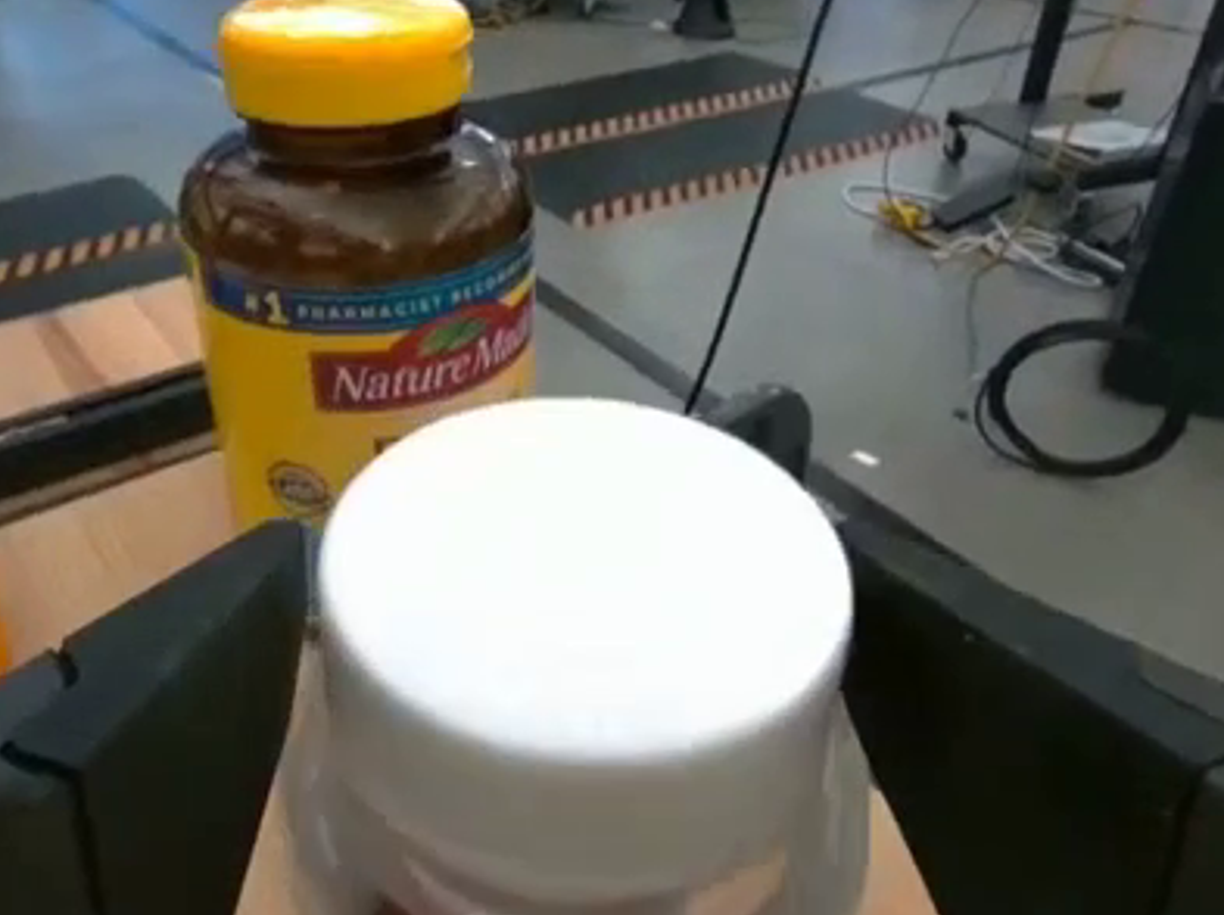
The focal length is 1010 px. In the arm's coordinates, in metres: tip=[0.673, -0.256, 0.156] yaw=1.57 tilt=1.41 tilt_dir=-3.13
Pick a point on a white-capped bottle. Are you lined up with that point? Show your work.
White-capped bottle: at (577, 636)
Going straight down, the gripper lands at: (575, 556)
Offset right in the image ≈ -0.002 m
Offset up in the image ≈ -0.024 m
Image right, in the arm's axes = (cos(yaw), sin(yaw)) = (cos(1.57), sin(1.57)) = (0.001, 1.000)
Image up, in the arm's axes = (-sin(yaw), cos(yaw)) = (-1.000, 0.001)
Move = offset right · image right + offset up · image up = -0.002 · (0.001, 1.000) + (-0.024) · (-1.000, 0.001) = (0.024, -0.002) m
Target = tip + move = (0.673, -0.256) + (0.024, -0.002) = (0.697, -0.258) m
Distance to move = √(0.024² + (-0.002)²) = 0.024 m
Lined up (within 0.02 m)? 0.024 ≥ 0.02, so no
